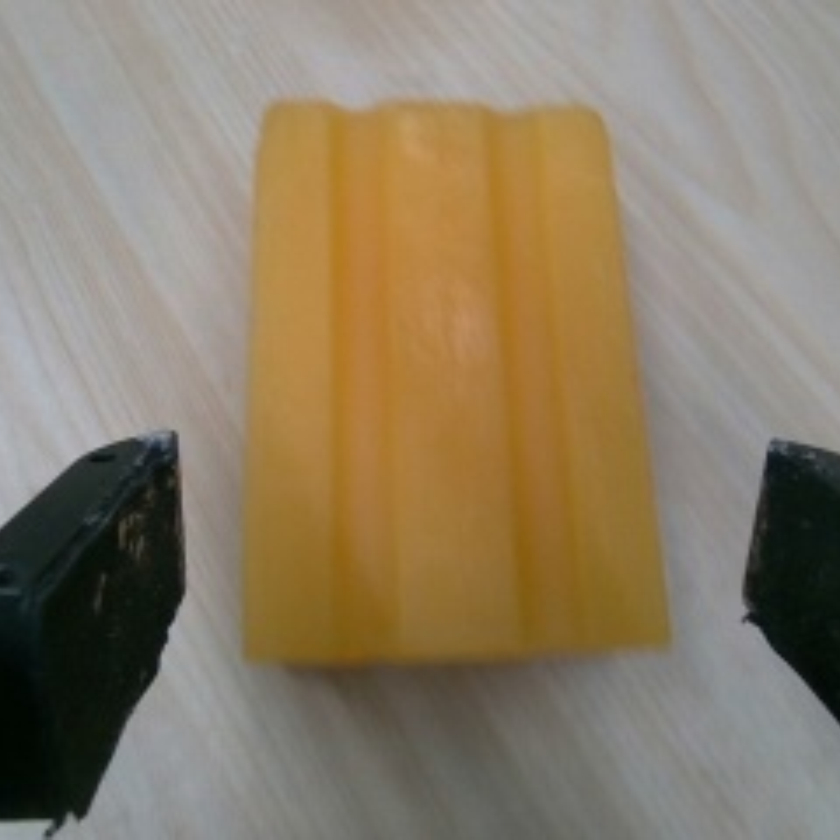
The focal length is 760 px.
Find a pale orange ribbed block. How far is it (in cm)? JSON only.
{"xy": [449, 540], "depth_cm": 13.0}
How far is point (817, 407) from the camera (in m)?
0.173
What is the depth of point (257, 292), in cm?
14.2
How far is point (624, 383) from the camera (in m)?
0.139
